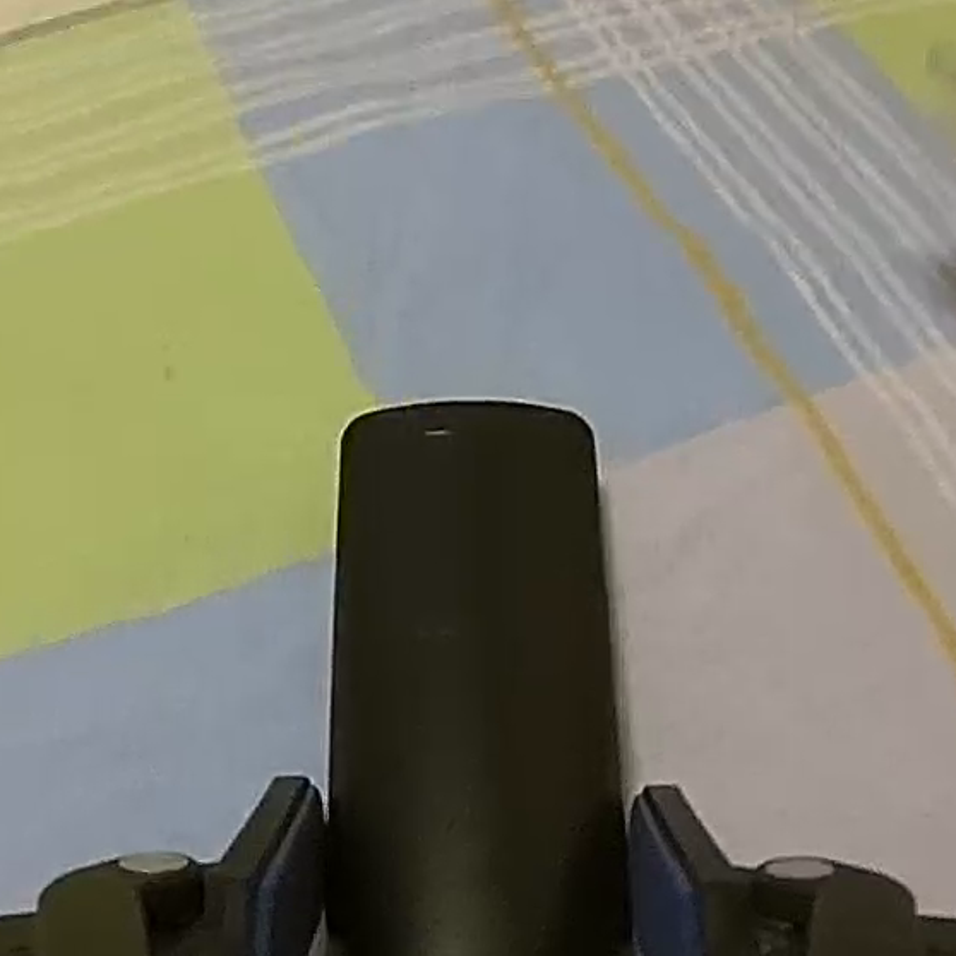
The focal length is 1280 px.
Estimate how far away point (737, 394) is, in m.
0.23
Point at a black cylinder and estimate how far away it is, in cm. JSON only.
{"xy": [478, 811], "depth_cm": 14.8}
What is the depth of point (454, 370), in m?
0.23
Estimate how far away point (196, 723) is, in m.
0.19
